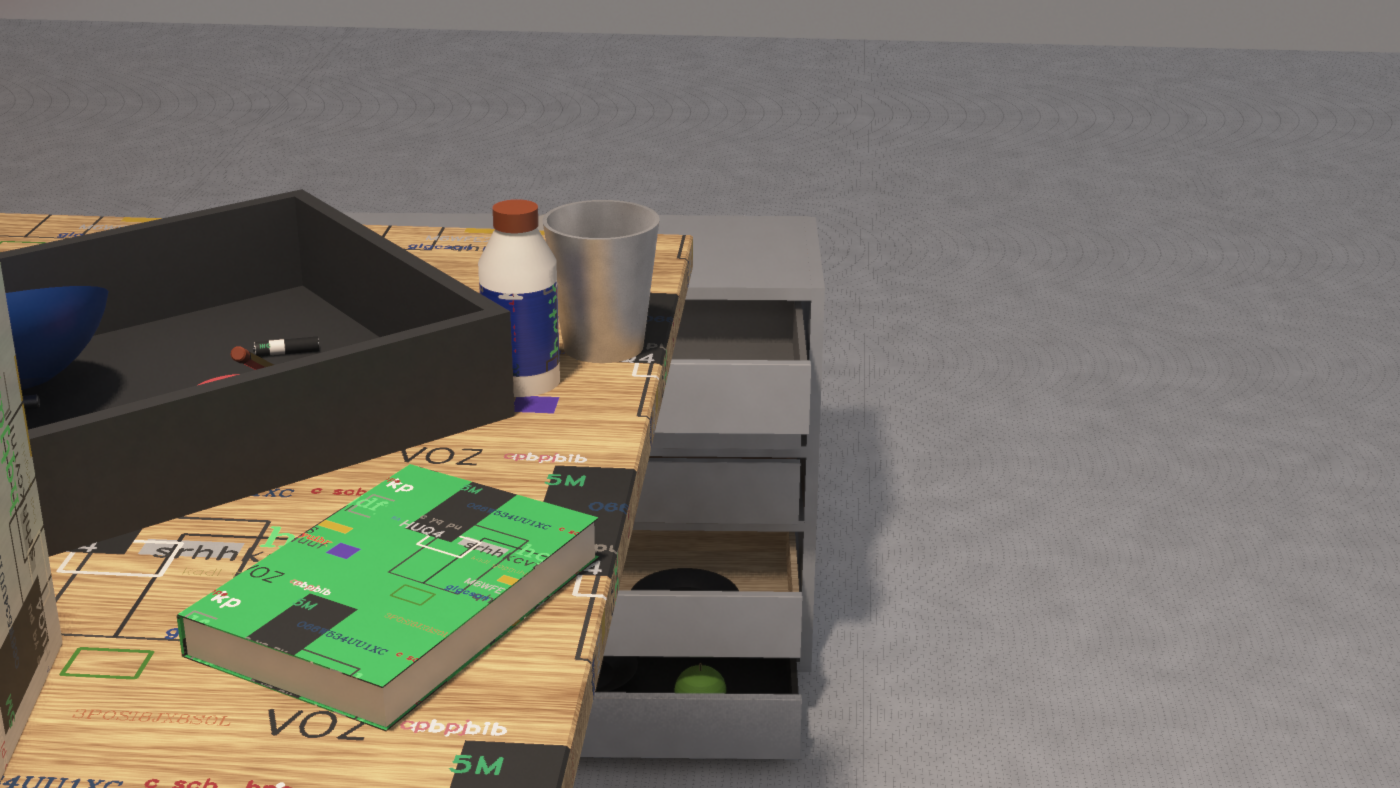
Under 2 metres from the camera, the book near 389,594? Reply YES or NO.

YES.

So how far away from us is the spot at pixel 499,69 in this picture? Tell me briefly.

Around 5.20 metres.

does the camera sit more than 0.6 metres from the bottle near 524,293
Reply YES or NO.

YES.

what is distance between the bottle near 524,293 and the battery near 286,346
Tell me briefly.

~0.19 metres

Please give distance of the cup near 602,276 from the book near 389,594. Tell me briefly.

Looks like 0.36 metres.

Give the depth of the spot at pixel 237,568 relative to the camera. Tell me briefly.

About 1.06 metres.

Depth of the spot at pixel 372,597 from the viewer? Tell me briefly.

Somewhere near 0.98 metres.

